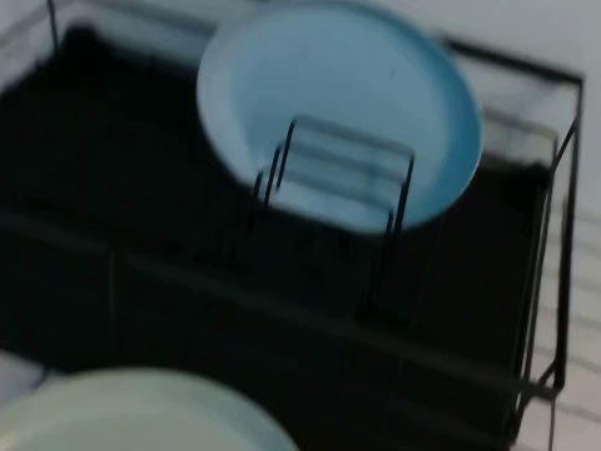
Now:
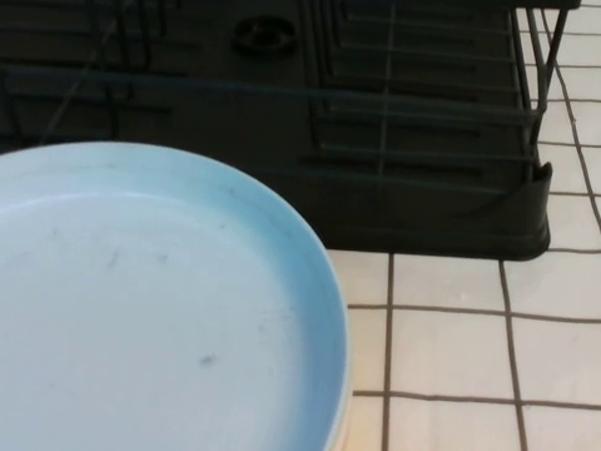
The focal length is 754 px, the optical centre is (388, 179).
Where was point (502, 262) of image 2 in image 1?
out of view
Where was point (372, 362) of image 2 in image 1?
out of view
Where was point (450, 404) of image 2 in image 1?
out of view
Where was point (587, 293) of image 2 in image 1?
out of view
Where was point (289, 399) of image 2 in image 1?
out of view
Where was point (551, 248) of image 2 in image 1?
out of view
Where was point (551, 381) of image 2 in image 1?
out of view
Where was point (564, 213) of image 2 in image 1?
out of view
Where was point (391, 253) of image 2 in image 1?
out of view
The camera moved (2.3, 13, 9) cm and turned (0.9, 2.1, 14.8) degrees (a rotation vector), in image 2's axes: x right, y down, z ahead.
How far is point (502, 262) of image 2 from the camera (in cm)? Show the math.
Match in image 1: out of view, so can't triangulate
Estimated depth ≈ 30.5 cm
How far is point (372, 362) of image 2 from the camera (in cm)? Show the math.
Match in image 1: out of view, so can't triangulate
Estimated depth ≈ 26.8 cm
